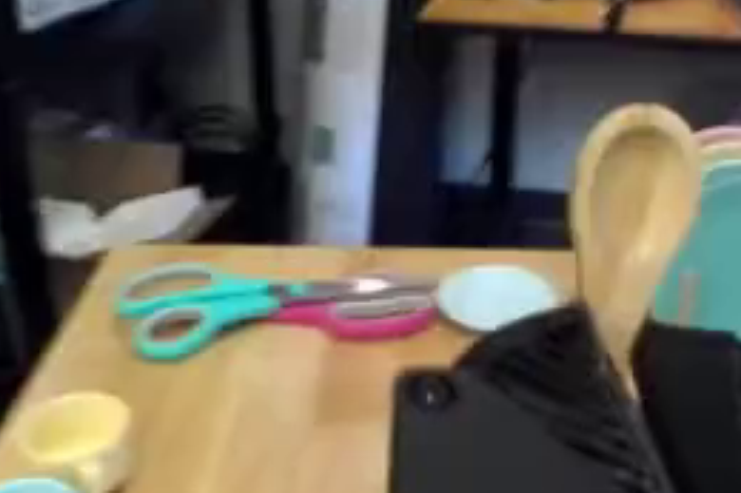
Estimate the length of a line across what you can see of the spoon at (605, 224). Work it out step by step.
True size ≈ 2.2 cm
Opposite edges: (567, 208), (674, 254)
Size in the image = √((674 - 567)² + (254 - 208)²) = 116 px
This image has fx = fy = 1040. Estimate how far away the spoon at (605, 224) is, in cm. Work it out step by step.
Depth = focal length · true size / size in the image = 1040 · 2.2 / 116 = 19.7 cm
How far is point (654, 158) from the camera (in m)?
0.194
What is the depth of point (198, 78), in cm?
257.5
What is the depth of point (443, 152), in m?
2.480
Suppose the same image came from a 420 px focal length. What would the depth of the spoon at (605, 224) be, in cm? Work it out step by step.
Depth = focal length · true size / size in the image = 420 · 2.2 / 116 = 8.0 cm
